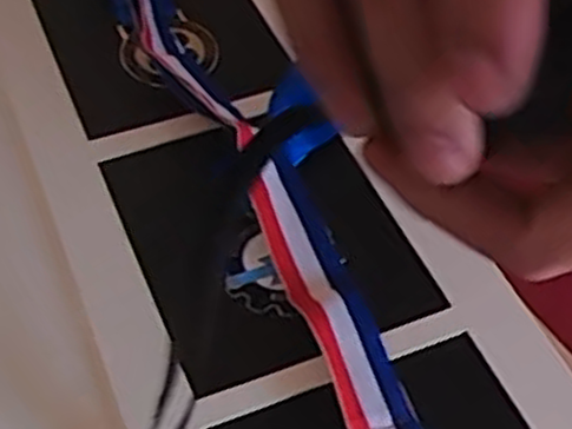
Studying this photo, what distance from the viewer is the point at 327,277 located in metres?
0.34

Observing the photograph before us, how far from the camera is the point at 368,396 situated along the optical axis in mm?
308

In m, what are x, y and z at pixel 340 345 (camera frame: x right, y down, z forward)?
(0.019, 0.046, 0.314)

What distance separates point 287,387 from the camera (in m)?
0.31

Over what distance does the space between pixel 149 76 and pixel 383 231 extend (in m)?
0.13

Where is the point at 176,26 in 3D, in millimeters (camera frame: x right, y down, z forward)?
(-52, -89, 416)

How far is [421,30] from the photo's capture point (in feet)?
0.55

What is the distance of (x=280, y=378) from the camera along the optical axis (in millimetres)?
315

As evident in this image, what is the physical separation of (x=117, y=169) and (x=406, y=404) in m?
0.16

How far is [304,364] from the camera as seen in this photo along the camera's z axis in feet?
1.04

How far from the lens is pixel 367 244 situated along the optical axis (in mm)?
355

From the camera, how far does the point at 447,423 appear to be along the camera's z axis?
0.34 m

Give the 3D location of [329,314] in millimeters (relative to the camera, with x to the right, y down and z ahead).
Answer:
(15, 36, 321)

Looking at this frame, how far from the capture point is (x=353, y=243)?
353 millimetres
